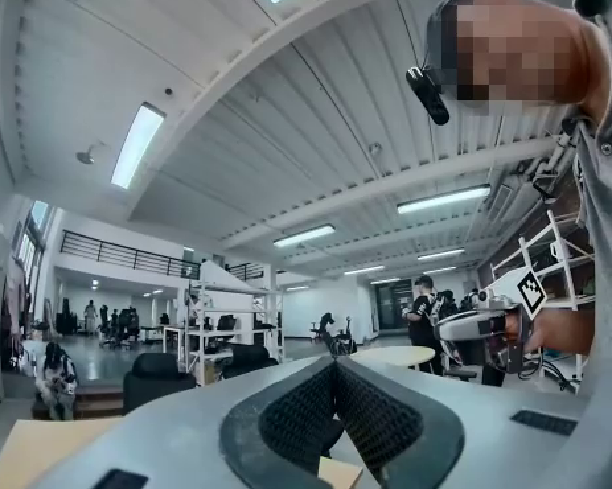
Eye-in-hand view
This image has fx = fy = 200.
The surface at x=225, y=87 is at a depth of 1115 millimeters.
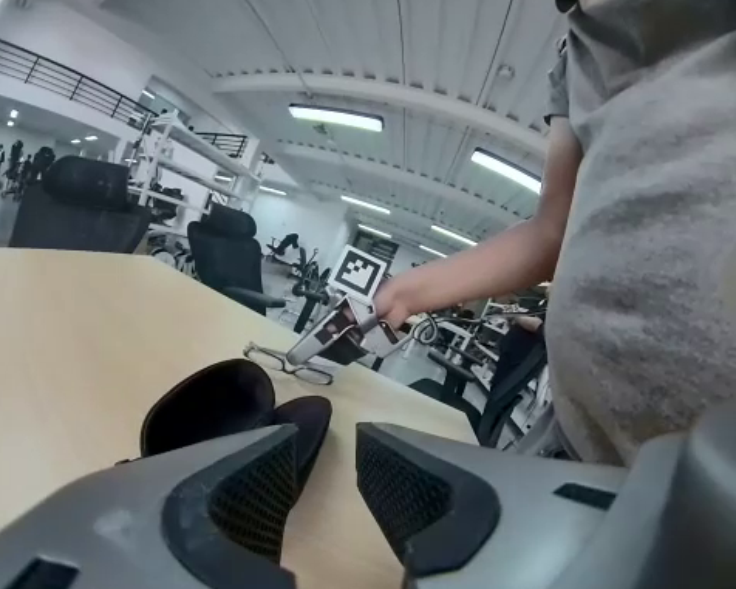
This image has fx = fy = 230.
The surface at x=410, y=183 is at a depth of 3730 millimeters.
